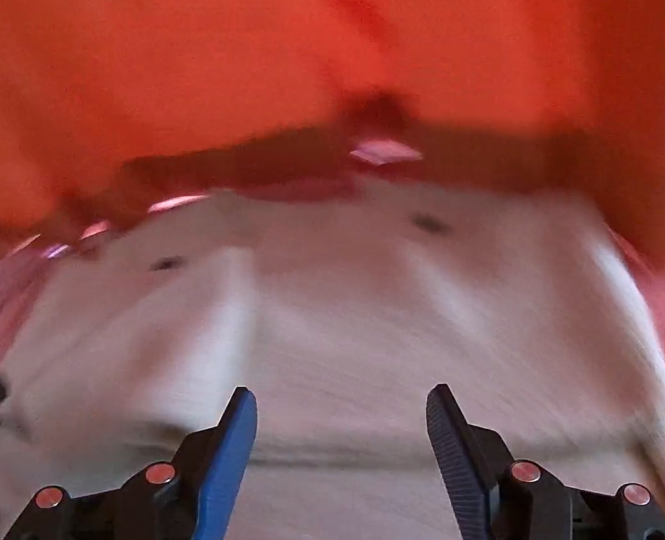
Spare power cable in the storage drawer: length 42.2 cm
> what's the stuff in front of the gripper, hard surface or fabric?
soft, rumpled fabric
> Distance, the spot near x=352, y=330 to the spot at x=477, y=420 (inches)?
About 3.3 inches.
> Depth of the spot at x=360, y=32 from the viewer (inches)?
About 10.9 inches.
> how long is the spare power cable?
The spare power cable is 42.2 cm long.
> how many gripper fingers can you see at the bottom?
There are two gripper fingers.
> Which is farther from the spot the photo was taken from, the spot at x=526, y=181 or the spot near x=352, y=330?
The spot at x=526, y=181.
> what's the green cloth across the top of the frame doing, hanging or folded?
it's orange-red, not green
